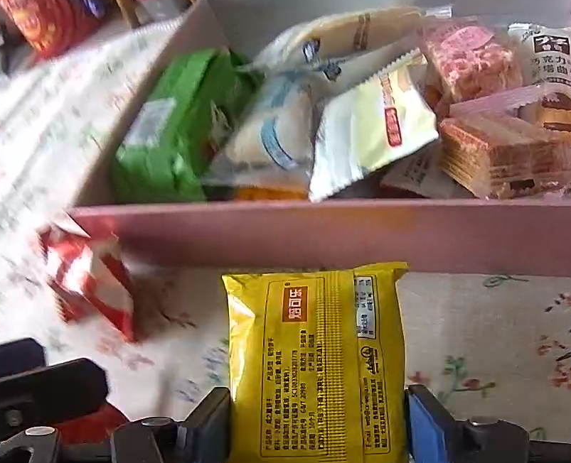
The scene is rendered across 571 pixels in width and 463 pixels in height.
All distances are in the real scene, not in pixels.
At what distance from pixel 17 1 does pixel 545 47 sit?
1504 millimetres

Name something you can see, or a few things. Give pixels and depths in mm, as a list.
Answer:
- flat yellow plastic snack pack [320,384]: 130 mm
- pink cardboard box [391,242]: 198 mm

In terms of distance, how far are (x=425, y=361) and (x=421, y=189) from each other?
0.07m

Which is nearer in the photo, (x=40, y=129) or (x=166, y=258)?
(x=166, y=258)

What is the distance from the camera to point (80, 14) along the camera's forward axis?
4.455ft

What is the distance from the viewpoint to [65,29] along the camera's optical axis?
1.37 m

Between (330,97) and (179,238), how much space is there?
103mm

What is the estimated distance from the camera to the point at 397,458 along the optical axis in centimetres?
11.7

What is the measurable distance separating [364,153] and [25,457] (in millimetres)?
174

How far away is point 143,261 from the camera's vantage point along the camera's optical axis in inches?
10.32

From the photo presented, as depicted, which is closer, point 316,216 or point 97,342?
point 316,216

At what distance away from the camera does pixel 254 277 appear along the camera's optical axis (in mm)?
153

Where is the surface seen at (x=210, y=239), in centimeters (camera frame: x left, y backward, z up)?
(3.2, -22.7, -0.3)

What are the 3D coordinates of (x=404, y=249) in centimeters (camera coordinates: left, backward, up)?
(-4.5, -20.0, -0.7)

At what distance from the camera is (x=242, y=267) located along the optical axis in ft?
0.80

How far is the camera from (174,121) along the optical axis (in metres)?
0.26

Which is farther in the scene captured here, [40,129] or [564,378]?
[40,129]

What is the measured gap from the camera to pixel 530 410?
16.2 centimetres
